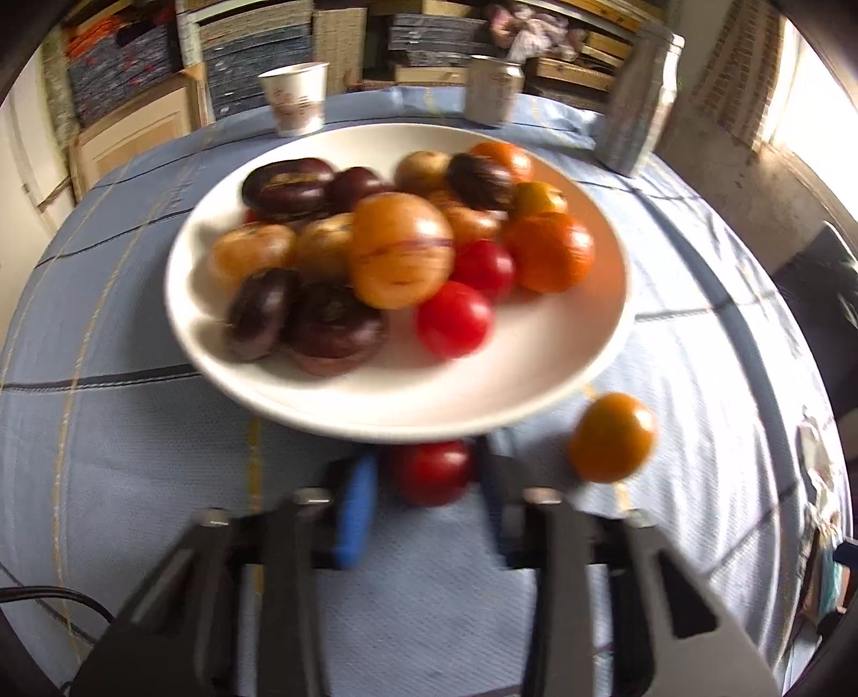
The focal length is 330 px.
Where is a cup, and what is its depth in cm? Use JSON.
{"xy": [293, 90], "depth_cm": 24.2}
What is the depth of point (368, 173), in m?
0.159
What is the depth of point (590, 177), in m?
0.280
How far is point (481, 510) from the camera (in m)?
0.118
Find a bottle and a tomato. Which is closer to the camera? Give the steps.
Bottle: pixel (633, 141), depth ~ 26.6 cm
Tomato: pixel (454, 323), depth ~ 12.4 cm
Depths: 12.4 < 26.6
Closer: tomato
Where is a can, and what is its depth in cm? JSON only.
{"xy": [496, 81], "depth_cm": 26.9}
